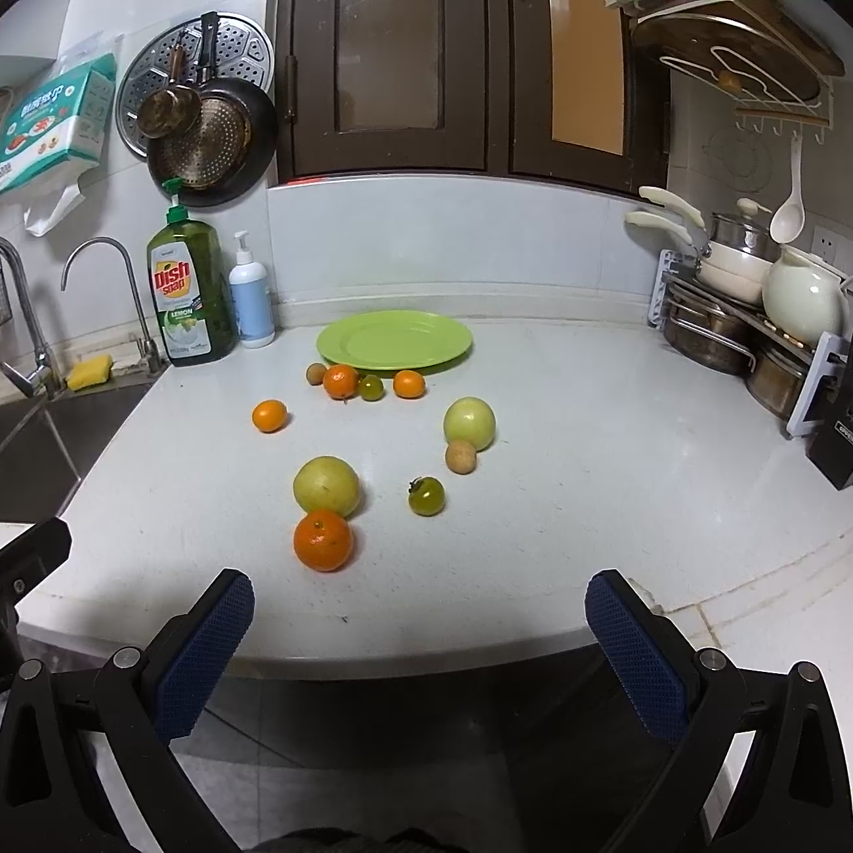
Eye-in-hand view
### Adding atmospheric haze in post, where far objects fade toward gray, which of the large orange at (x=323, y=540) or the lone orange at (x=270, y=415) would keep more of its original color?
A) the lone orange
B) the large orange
B)

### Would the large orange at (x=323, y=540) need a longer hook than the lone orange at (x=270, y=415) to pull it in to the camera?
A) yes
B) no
B)

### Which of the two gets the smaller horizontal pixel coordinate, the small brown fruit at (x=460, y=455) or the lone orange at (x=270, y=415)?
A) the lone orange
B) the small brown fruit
A)

